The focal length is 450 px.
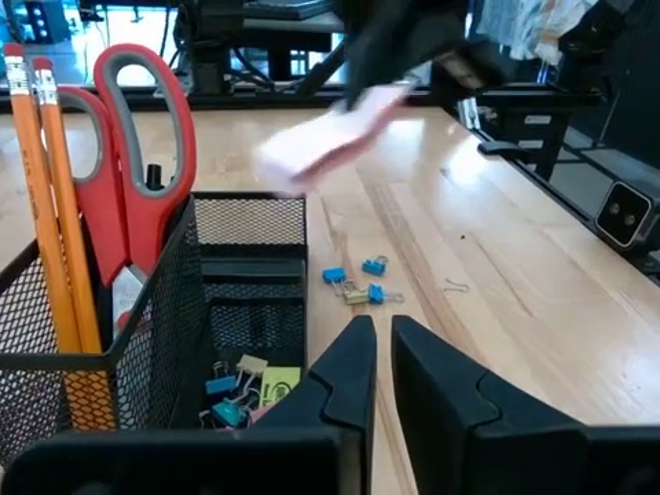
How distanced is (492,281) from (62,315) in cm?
27.5

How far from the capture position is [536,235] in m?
0.387

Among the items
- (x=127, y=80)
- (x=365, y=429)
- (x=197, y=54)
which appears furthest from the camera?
(x=127, y=80)

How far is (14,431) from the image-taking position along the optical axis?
0.146 metres

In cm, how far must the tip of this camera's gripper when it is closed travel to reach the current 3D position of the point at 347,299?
19.8

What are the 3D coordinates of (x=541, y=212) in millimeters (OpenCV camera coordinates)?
(204, -34, 425)

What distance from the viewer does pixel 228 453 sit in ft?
0.114

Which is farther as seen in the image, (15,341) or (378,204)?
(378,204)

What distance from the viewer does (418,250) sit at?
1.192ft

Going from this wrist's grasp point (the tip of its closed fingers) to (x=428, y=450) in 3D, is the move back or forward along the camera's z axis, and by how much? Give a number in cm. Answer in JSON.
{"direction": "back", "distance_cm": 3.3}

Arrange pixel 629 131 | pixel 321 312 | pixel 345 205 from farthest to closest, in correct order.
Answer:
pixel 629 131, pixel 345 205, pixel 321 312

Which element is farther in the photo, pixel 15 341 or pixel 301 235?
pixel 301 235

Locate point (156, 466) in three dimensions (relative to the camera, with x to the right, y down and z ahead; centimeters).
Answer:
(-1.4, 1.8, 3.5)

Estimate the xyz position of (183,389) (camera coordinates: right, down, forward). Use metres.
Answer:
(-0.074, 0.072, 0.226)

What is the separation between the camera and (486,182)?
48.3 centimetres

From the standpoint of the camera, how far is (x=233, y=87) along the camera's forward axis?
703 mm

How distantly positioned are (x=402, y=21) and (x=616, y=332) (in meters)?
0.241

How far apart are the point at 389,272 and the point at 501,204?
6.76 inches

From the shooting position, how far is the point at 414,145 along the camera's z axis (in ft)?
1.889

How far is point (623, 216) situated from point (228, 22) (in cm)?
55.1

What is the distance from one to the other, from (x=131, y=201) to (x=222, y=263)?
0.489ft

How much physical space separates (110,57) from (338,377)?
18.4 cm

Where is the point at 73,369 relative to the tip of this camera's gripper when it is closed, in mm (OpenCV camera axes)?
(-92, 17, 29)

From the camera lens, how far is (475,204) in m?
0.436

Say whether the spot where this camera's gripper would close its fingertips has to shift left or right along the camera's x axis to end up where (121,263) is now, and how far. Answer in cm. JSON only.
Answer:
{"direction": "left", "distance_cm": 10.2}

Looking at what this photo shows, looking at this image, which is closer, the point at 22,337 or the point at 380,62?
the point at 22,337

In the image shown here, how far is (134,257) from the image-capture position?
194 mm
